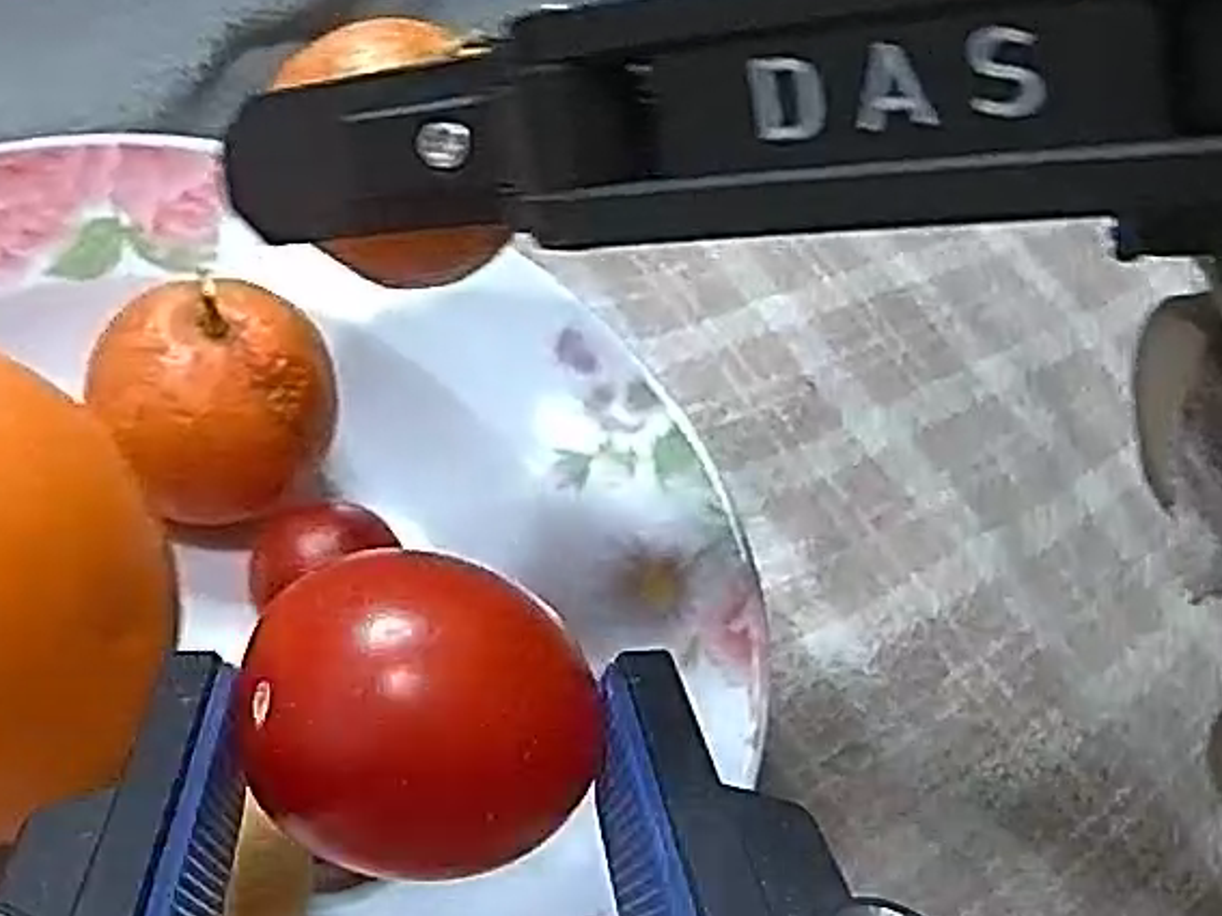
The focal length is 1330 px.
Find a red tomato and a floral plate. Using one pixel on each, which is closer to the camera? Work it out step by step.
Red tomato: at (417, 712), depth ≈ 10.6 cm
Floral plate: at (660, 427), depth ≈ 22.1 cm
Depths: 10.6 < 22.1
Closer to the camera: red tomato
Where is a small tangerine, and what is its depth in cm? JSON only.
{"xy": [212, 406], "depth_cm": 20.1}
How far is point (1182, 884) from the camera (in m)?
0.205
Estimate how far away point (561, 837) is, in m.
0.174
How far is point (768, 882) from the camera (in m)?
0.086
